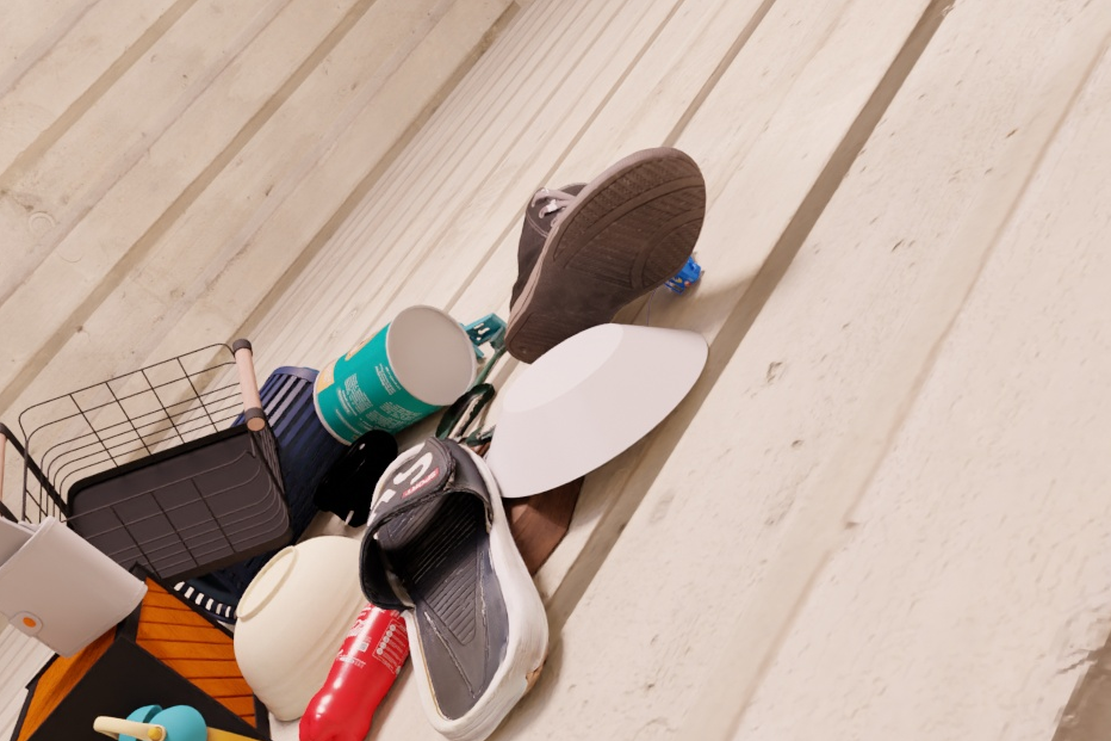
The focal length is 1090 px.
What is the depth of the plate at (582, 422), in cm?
72.4
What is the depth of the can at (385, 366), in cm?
107.3
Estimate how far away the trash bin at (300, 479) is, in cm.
111.8
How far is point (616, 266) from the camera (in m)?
0.747
